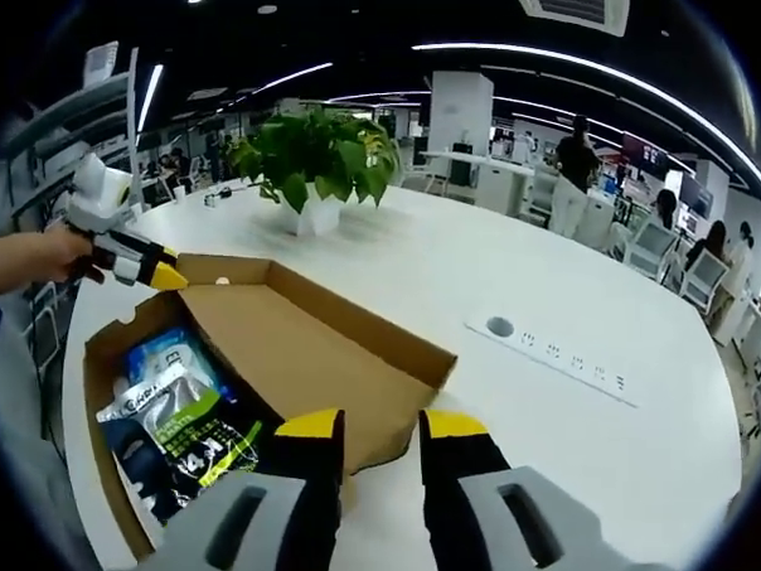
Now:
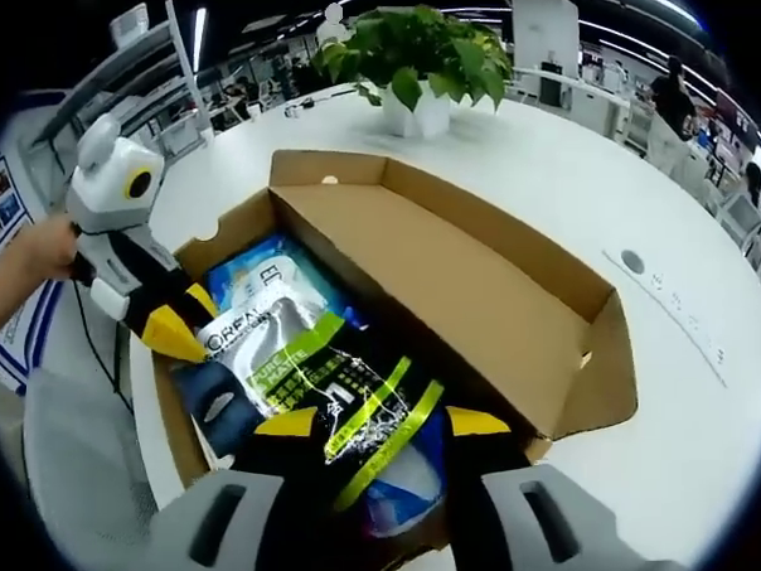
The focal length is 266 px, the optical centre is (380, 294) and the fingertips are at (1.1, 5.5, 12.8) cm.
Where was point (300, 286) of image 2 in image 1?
[193, 369]
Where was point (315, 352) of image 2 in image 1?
[199, 416]
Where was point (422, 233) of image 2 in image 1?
[285, 329]
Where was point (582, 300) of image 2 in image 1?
[425, 370]
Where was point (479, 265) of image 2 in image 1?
[329, 353]
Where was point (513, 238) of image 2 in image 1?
[364, 328]
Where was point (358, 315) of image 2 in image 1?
[230, 392]
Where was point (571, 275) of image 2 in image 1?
[413, 351]
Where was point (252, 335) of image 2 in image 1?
[157, 403]
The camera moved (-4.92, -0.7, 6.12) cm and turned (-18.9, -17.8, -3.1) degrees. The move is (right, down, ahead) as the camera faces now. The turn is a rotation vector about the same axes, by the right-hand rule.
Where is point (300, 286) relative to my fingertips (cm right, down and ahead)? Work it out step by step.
Same point in image 1: (193, 369)
Lens distortion: too large to triangulate
Depth ≈ 21.3 cm
Right of the camera ≈ -6.6 cm
Down from the camera ≈ -0.6 cm
From the fingertips = (right, down, depth) − fingertips = (-6.6, -0.6, 21.3) − (1.1, 5.5, 12.8) = (-7.7, -6.1, 8.5) cm
Between the fingers? no
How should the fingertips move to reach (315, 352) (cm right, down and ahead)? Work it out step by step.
Same point in image 1: (199, 416)
Lens distortion: too large to triangulate
Depth ≈ 15.7 cm
Right of the camera ≈ -4.0 cm
Down from the camera ≈ 3.6 cm
From the fingertips = (right, down, depth) − fingertips = (-4.0, 3.6, 15.7) − (1.1, 5.5, 12.8) = (-5.1, -1.9, 2.9) cm
Between the fingers? no
